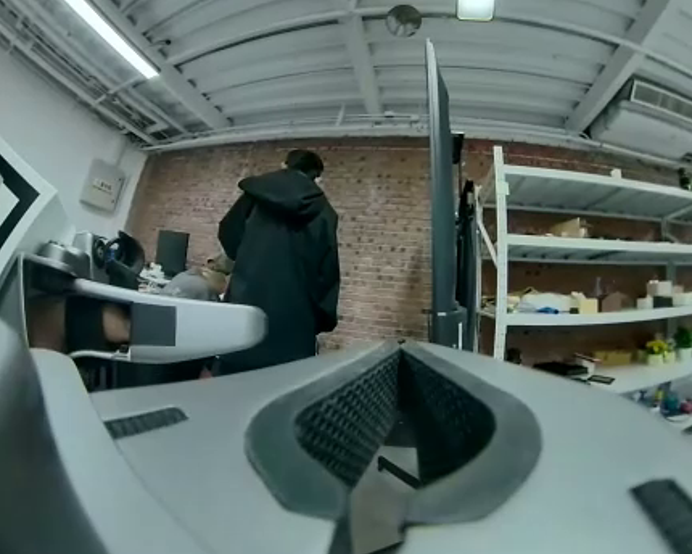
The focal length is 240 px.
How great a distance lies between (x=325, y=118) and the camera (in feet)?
7.04

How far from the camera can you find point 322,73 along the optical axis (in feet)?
5.68

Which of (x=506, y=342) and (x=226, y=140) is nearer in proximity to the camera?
(x=506, y=342)

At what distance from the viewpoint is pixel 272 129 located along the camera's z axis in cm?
227.1

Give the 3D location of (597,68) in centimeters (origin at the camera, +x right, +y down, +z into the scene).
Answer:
(190.4, -154.2, 78.0)

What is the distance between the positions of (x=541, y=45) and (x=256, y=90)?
269.1cm

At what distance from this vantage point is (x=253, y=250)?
836mm

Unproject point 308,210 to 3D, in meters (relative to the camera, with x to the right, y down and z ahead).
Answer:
(-0.143, -0.239, 0.875)

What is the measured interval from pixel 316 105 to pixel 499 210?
219.0 cm

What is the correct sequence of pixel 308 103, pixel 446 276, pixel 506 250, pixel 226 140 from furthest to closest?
1. pixel 226 140
2. pixel 308 103
3. pixel 506 250
4. pixel 446 276

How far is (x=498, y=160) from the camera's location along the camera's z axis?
1.09m

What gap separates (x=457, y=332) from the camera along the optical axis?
0.35m

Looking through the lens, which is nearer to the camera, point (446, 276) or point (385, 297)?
point (446, 276)

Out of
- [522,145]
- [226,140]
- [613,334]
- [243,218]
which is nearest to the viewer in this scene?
[243,218]

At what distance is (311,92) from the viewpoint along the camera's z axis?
2.02 meters

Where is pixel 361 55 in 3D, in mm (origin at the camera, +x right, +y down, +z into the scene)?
(36, -1600, 1331)

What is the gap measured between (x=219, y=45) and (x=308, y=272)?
2.29 m

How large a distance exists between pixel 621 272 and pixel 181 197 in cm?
474.5

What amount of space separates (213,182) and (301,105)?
4.415 feet

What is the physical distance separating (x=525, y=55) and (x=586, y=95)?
75.4cm

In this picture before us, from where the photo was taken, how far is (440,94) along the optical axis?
0.37 m

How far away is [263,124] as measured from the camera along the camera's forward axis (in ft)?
7.64

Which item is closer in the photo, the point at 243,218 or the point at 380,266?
the point at 243,218
